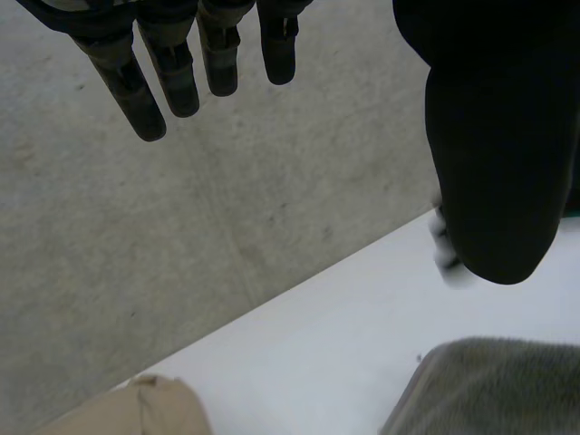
Tell me the distance from the viewpoint to point 359,223.
approximately 83.9 centimetres
How far into the scene is point 557,304, counting from the camera?
approximately 38.1 centimetres
Guess how far point 111,160 is from the lens.
approximately 61.1 centimetres
Work out how far point 78,264 is from the camera's viewpoint.
approximately 58.7 centimetres
Find the depth of point 3,231.
approximately 54.3 centimetres
